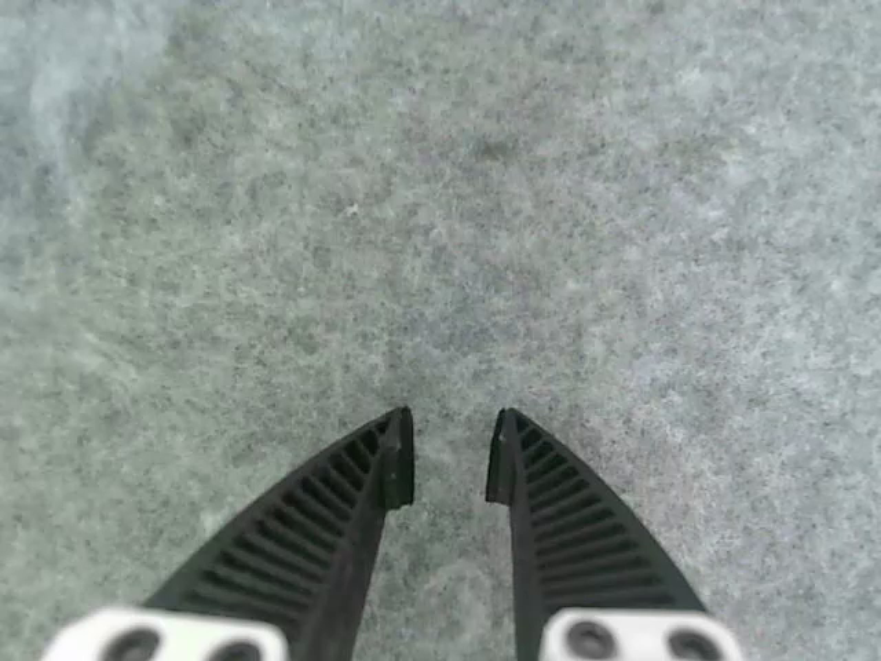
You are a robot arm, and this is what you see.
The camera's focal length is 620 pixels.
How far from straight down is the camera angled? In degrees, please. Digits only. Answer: 9
